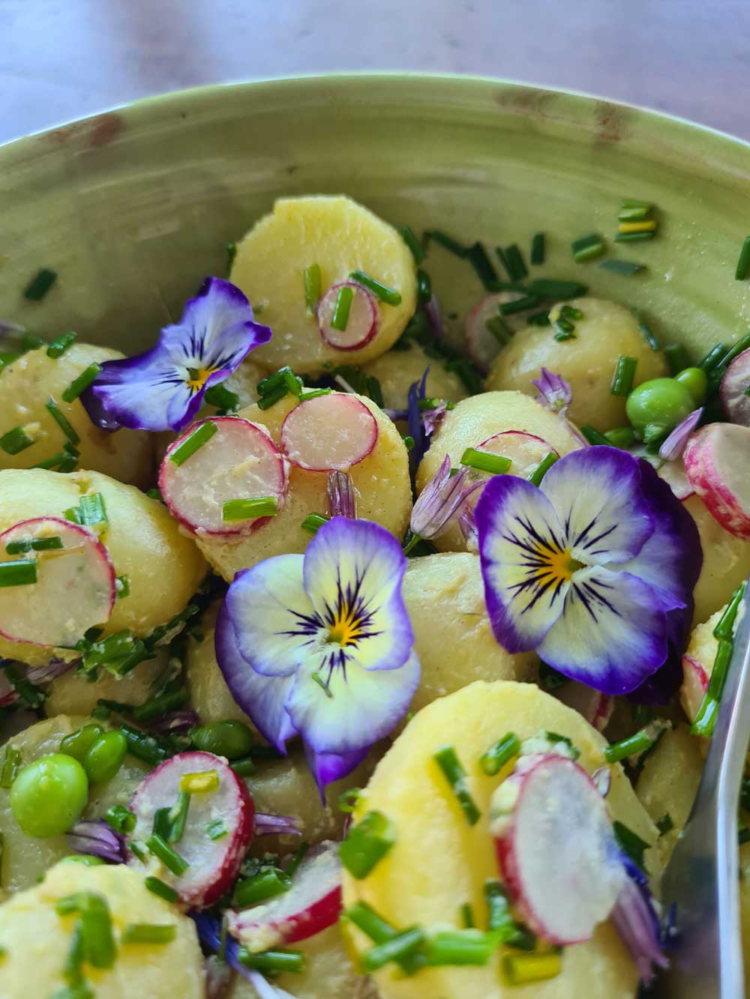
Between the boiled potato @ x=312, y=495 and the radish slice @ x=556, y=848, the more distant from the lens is the boiled potato.
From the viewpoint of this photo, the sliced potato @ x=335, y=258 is two hundred nine millimetres away.
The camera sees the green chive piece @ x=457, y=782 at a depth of one hundred fifty-two millimetres.
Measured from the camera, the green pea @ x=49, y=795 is one hundred sixty-nine millimetres away.
